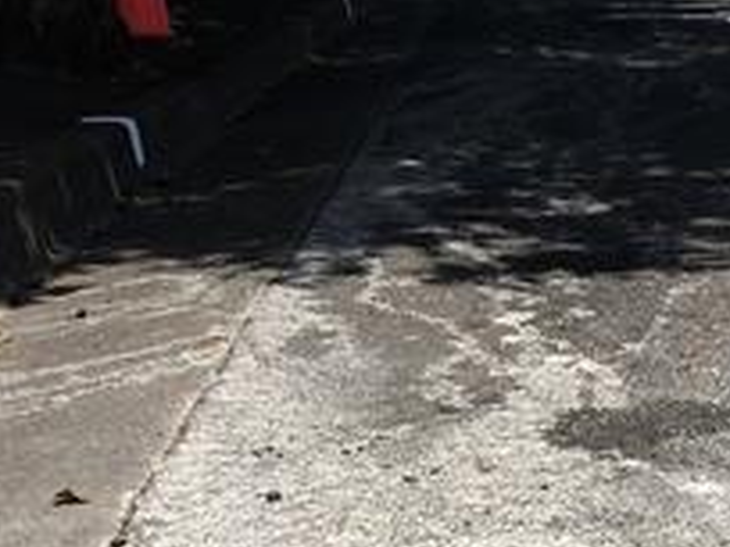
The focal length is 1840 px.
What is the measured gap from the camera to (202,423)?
451 centimetres

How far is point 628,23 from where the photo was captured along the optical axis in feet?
48.1

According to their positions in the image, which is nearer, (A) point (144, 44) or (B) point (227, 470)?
(B) point (227, 470)

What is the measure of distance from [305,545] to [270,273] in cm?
252

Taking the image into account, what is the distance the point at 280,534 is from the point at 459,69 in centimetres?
831

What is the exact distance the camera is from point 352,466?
4149mm

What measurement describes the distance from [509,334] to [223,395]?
91 centimetres

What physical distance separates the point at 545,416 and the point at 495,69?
24.4 feet

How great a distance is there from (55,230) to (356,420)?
259 centimetres

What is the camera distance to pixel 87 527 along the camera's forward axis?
387 centimetres

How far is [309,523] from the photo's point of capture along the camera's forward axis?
3.81m

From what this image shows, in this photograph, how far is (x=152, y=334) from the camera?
17.9 feet

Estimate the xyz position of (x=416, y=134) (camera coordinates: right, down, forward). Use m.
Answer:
(0.26, -0.69, 9.10)

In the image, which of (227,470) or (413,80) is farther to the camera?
(413,80)

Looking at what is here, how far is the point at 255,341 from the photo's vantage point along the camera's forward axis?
526 cm

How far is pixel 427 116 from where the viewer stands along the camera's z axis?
9.75 meters

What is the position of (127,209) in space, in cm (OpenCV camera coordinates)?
(-94, -26, 751)

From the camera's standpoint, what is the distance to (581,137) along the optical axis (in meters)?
8.72

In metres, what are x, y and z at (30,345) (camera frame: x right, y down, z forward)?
(-0.95, 0.20, 5.45)

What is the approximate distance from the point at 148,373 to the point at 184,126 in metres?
4.11
